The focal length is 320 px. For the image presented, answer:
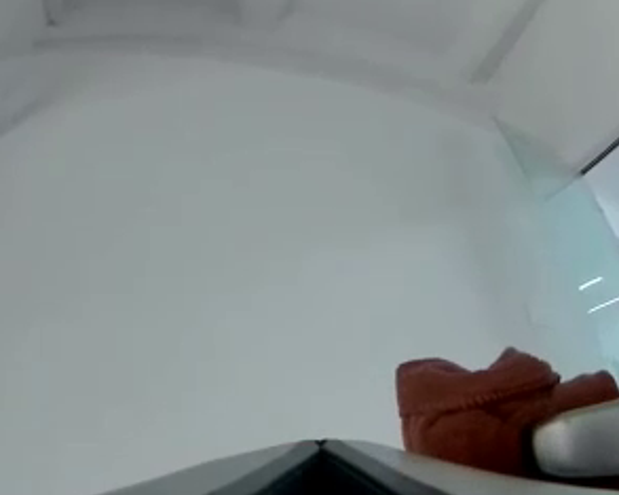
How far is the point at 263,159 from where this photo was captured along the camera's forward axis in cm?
108.2

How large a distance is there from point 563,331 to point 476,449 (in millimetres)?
1430

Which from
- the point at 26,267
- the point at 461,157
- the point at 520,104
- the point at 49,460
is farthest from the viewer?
the point at 520,104

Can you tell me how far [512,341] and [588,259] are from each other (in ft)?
3.504

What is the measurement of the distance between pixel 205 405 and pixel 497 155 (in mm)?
1969

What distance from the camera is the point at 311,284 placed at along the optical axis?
2.839 feet

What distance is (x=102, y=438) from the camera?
0.517m

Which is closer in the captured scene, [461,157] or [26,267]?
[26,267]

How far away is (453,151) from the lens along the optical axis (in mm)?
1551

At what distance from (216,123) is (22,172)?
67.4 centimetres

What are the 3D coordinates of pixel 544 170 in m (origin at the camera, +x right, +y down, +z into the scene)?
(1.627, -0.579, 1.949)

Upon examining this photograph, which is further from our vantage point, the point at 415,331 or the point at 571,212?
the point at 571,212

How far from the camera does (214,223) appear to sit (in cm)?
88.7

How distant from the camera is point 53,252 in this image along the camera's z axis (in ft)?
2.310

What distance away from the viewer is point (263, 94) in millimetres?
1319

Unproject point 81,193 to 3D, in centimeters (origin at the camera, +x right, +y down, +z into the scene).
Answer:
(-66.2, -17.4, 82.0)

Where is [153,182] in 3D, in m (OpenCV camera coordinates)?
(-0.468, -0.203, 0.907)

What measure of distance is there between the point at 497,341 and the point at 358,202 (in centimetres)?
67.5

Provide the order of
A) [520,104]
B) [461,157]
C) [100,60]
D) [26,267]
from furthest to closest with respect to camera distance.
[520,104]
[461,157]
[100,60]
[26,267]

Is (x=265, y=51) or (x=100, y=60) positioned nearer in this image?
(x=100, y=60)

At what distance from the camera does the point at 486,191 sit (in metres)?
1.450

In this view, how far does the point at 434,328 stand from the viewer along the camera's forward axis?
902 millimetres

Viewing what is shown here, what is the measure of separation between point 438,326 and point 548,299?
26.80 inches
